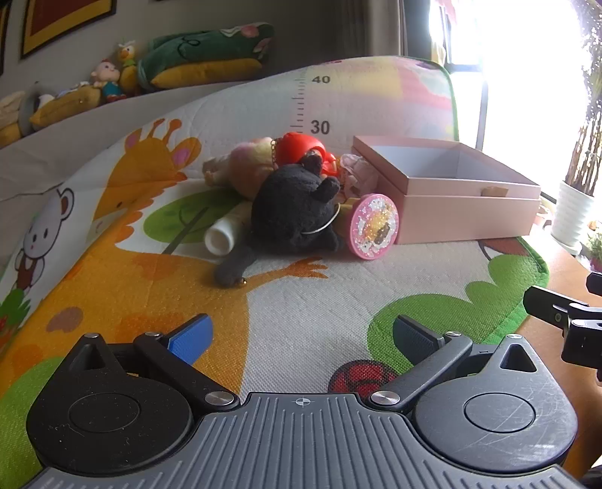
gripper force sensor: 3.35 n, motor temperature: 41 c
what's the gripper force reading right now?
3.35 n

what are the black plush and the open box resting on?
the colourful cartoon mat

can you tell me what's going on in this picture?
a black gripper is facing a small pile of toys and an open box on a colourful mat with cartoon animals, with a sofa and a bright window behind.

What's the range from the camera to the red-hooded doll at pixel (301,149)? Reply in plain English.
Somewhere near 25.6 centimeters.

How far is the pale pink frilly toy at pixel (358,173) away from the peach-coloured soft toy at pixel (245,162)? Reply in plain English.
12.7 centimeters or so.

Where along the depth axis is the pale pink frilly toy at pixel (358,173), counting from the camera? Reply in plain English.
Maybe 29.0 centimeters.

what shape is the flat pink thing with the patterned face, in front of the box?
it's round, like a disc.

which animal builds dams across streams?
a beaver

